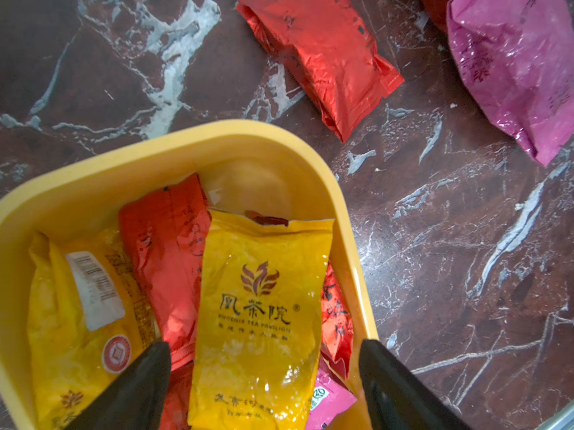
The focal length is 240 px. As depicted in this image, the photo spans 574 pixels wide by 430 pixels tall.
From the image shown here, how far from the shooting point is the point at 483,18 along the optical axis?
15.5 centimetres

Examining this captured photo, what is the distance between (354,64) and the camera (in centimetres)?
14.5

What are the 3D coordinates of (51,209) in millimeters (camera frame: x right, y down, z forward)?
(-104, -2, 96)

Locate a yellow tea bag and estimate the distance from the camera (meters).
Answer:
(262,309), 0.096 meters

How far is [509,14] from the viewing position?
0.505ft

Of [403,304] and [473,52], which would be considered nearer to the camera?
[473,52]

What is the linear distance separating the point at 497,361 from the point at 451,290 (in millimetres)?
85

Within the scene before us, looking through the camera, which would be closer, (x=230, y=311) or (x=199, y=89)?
(x=230, y=311)

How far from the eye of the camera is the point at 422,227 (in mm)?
204

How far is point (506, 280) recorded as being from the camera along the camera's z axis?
0.751ft

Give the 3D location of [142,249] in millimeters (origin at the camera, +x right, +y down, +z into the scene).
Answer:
(-83, 19, 130)

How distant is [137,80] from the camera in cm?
14.5

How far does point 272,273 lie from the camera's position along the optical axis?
0.319ft

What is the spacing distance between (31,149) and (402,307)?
28.6 centimetres

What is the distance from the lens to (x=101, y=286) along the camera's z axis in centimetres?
10.9

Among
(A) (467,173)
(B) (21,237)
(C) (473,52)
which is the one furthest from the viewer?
(A) (467,173)

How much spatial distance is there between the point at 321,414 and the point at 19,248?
18.7cm

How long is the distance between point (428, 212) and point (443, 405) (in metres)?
0.162
